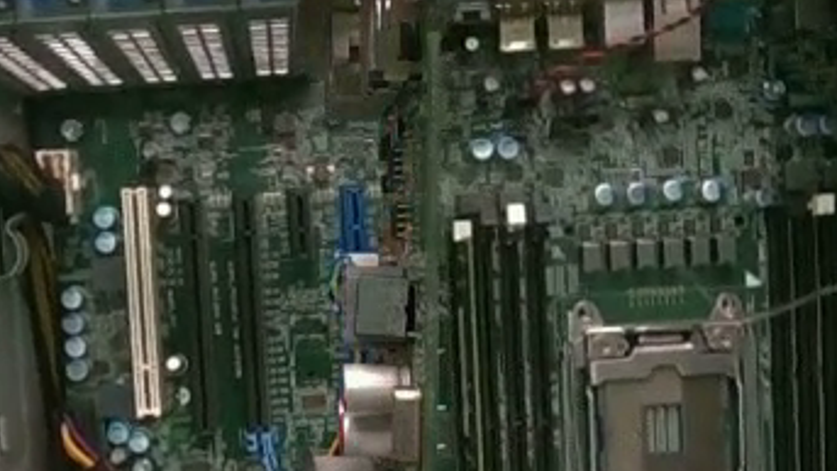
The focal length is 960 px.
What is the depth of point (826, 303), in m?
0.367
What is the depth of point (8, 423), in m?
0.325
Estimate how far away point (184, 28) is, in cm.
27.9
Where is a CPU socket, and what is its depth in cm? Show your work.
Position in the image: (667, 416)
Edges: (568, 433), (761, 420)
Size in pixels = sqrt((761 - 568)^2 + (433 - 420)^2) = 193 px
True size ≈ 7.6 cm
Distance = focal length * true size / size in pixels = 960 * 7.6 / 193 = 37.8 cm
